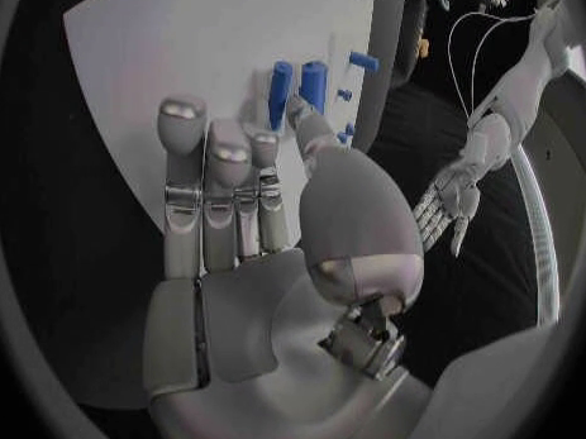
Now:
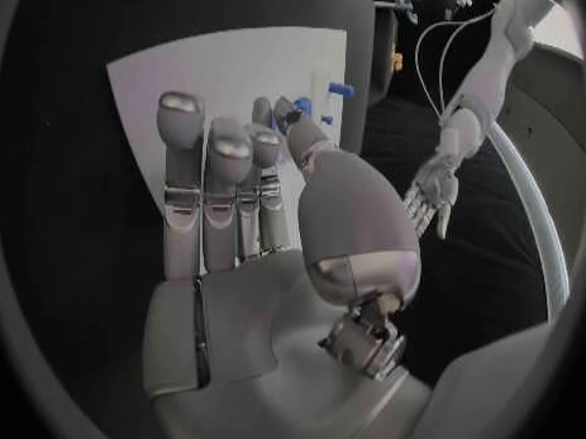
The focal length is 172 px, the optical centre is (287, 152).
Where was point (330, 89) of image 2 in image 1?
[351, 59]
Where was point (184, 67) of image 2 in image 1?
[159, 11]
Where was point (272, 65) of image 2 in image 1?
[280, 16]
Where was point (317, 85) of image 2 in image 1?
[335, 51]
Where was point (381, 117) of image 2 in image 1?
[401, 102]
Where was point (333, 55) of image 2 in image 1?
[357, 21]
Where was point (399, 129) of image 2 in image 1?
[418, 119]
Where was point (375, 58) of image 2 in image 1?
[401, 40]
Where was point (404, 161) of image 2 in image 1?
[420, 152]
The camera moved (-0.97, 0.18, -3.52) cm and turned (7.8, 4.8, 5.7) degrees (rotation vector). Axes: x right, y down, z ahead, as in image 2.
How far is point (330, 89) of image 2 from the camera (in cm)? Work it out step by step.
Match in image 1: (351, 59)
Lens distortion: too large to triangulate
Depth ~ 29.2 cm
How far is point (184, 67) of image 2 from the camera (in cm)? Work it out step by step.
Match in image 1: (159, 11)
Lens distortion: too large to triangulate
Depth ~ 10.5 cm
